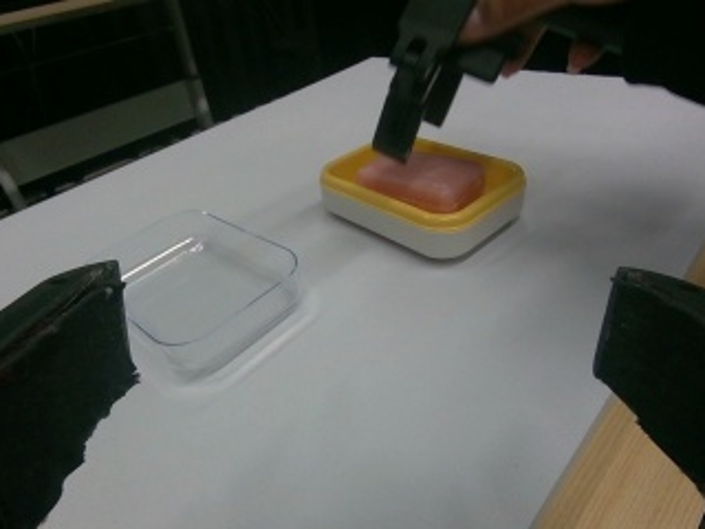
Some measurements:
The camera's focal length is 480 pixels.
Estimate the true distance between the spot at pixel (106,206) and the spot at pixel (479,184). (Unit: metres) ~0.339 m.
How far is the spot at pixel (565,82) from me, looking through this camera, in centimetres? ~56.4 cm.
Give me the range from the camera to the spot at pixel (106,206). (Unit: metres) ~0.440 m.
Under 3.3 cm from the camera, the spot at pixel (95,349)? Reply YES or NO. NO.
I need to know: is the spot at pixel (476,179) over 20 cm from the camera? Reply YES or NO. YES.
